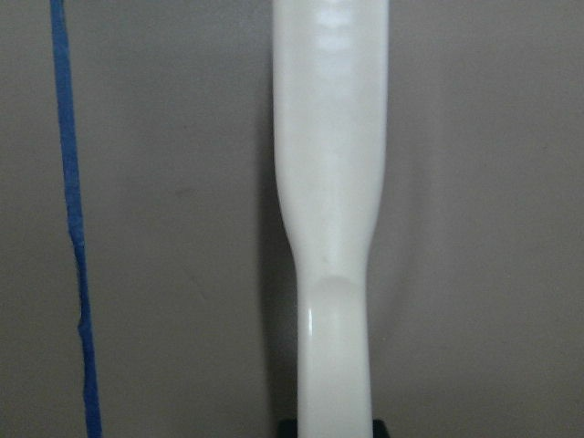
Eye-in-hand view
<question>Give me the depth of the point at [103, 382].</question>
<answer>~0.286 metres.</answer>
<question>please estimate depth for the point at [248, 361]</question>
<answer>~0.290 metres.</answer>
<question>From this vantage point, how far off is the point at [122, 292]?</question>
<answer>~0.281 metres.</answer>
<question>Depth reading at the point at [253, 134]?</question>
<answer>~0.274 metres.</answer>
